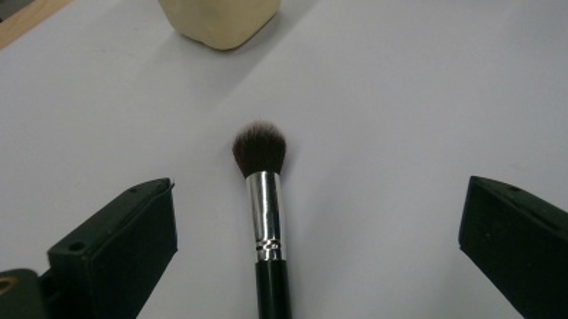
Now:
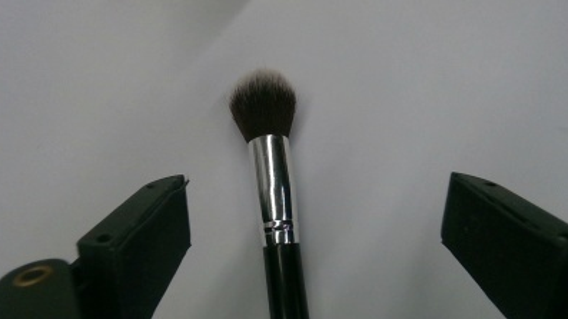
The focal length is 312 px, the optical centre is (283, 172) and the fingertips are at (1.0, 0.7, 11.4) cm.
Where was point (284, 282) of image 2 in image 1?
[271, 293]
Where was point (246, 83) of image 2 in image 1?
[245, 131]
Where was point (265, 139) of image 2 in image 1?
[260, 175]
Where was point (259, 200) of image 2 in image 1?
[253, 225]
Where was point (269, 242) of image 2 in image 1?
[260, 258]
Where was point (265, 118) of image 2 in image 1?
[260, 157]
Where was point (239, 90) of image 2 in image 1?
[239, 137]
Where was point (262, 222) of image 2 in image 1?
[255, 242]
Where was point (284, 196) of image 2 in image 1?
[273, 221]
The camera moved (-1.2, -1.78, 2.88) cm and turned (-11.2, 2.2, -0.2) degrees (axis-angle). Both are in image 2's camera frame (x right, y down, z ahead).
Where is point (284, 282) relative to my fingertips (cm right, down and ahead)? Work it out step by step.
In image 1: (271, 293)
Lens distortion: small
Without the rotation = (271, 293) rotated by (11.2, -2.2, 0.2) degrees = (260, 227)
Parallax in y = 227 − 282 = -55 px
Pixels from centre = 227 − 172 = 55 px
Depth = (focal length × move down − pixels from centre × move ahead) ÷ parallax = (312 × (-1.78) − 55 × 2.88) ÷ (-55) = (-555.36 − 158.4) ÷ (-55) = -713.76 ÷ (-55) = 13.0 cm
Right of the camera = (x − centre x) × depth ÷ focal length = (284 − 283) × 13.0 ÷ 312 = 0.0 cm
Down from the camera = (y − centre y) × depth ÷ focal length = (282 − 172) × 13.0 ÷ 312 = 4.6 cm
Offset = (right, down, depth) − fingertips = (0.0, 4.6, 13.0) − (1.0, 0.7, 11.4) = (-1.0, 3.9, 1.6) cm
If I closed now, would that point be between the fingertips? no
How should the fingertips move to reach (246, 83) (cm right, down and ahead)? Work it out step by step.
In image 1: (245, 131)
Lens distortion: small
Without the rotation = (245, 131) rotated by (11.2, -2.2, 0.2) degrees = (231, 66)
Parallax in y = 66 − 83 = -17 px
Pixels from centre = 66 − 172 = -106 px
Depth = (focal length × move down − pixels from centre × move ahead) ÷ parallax = (312 × (-1.78) − (-106) × 2.88) ÷ (-17) = (-555.36 − (-305.28)) ÷ (-17) = -250.08 ÷ (-17) = 14.7 cm
Right of the camera = (x − centre x) × depth ÷ focal length = (246 − 283) × 14.7 ÷ 312 = -1.7 cm
Down from the camera = (y − centre y) × depth ÷ focal length = (83 − 172) × 14.7 ÷ 312 = -4.2 cm
Offset = (right, down, depth) − fingertips = (-1.7, -4.2, 14.7) − (1.0, 0.7, 11.4) = (-2.7, -4.9, 3.3) cm
If I closed now, would that point be between the fingertips? no
